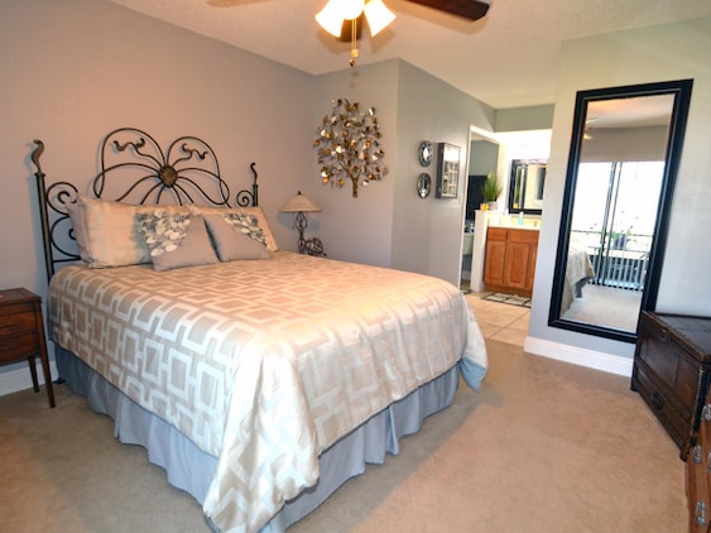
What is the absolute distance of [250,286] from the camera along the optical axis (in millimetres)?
2151

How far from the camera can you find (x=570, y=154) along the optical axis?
10.4ft

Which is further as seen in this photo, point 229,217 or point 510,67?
point 510,67

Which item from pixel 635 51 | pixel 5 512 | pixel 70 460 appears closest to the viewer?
pixel 5 512

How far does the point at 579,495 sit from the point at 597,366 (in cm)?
170

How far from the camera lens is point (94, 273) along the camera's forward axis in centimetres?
230

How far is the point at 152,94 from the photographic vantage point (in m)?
2.94

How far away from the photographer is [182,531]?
1.51 meters

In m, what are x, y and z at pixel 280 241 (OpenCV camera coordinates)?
(-0.77, -0.25, 4.12)

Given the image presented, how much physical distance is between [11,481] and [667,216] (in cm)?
406

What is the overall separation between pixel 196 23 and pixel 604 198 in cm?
337

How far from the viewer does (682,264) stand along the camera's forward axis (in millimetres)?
2836

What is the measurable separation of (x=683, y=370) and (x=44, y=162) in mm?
3914

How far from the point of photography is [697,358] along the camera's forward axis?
2036 mm

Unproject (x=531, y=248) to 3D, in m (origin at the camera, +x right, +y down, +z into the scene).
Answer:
(2.28, -0.24, 5.28)

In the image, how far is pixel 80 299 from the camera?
218 centimetres

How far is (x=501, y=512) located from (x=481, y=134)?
4.64 metres

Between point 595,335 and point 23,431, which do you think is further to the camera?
point 595,335

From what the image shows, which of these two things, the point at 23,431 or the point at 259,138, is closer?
the point at 23,431

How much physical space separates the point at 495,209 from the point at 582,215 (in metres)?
2.91

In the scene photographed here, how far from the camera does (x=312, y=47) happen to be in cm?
339

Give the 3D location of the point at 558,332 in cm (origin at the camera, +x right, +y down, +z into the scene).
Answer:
(169, 55, 339)

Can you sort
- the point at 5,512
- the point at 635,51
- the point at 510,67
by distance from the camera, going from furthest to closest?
the point at 510,67 > the point at 635,51 > the point at 5,512
